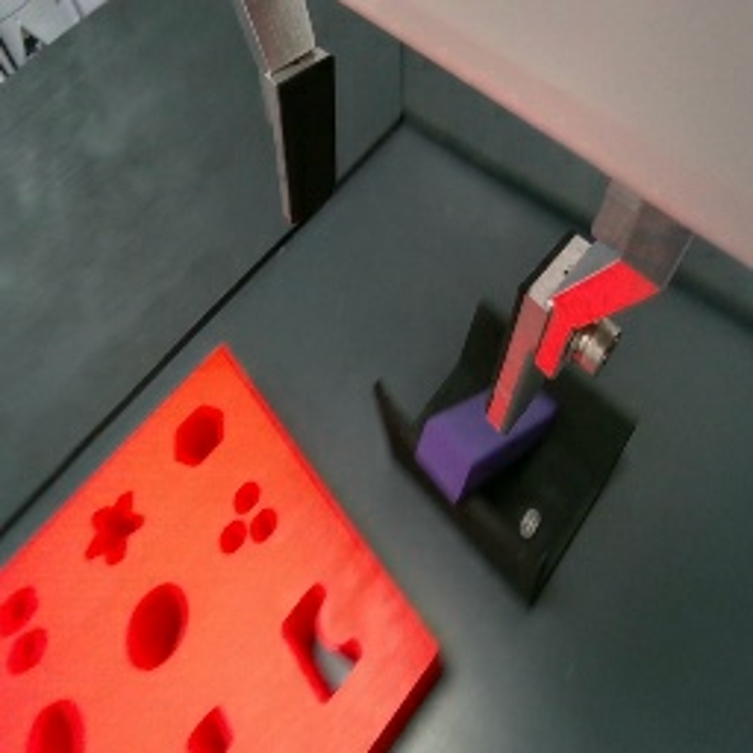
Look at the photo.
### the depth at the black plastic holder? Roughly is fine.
It's 29 cm away.

